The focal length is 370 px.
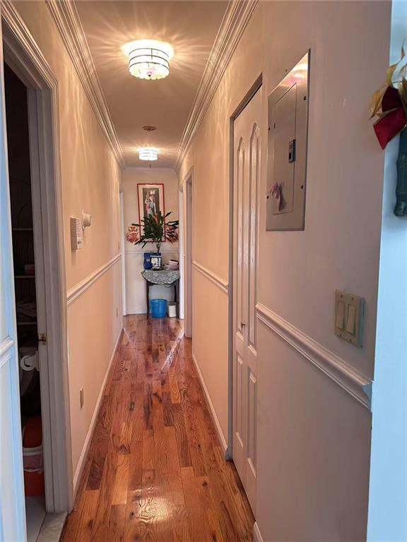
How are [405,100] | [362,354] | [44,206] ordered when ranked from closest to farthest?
[405,100], [362,354], [44,206]

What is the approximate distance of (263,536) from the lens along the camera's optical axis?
5.04 feet

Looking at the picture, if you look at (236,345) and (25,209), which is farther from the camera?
(25,209)

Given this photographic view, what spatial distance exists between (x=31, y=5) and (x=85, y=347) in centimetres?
186

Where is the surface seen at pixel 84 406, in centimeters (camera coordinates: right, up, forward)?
(-76, -87, 233)

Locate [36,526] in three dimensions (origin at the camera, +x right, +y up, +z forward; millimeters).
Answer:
(-787, -1203, 1721)

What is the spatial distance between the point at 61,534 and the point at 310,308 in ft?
5.31

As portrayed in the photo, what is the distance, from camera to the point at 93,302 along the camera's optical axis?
2.85 metres

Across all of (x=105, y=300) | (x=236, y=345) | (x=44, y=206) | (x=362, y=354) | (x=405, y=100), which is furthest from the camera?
(x=105, y=300)

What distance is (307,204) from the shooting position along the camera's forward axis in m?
1.06

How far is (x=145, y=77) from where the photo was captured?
2.14 meters

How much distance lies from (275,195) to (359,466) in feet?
2.87

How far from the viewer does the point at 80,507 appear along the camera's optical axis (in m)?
1.88

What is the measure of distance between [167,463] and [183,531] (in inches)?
20.8

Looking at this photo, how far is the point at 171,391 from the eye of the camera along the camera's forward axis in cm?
326

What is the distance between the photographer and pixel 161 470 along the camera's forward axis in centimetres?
218

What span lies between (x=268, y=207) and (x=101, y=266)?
2257 millimetres

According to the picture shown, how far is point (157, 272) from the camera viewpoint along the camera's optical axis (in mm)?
5746

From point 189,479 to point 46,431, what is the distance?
86cm

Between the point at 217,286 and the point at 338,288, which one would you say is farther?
the point at 217,286

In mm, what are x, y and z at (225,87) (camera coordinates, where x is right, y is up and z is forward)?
(134, 1111, 2205)

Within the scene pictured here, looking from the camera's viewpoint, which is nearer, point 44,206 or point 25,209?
point 44,206

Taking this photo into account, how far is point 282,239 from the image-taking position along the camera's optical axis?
1277 mm
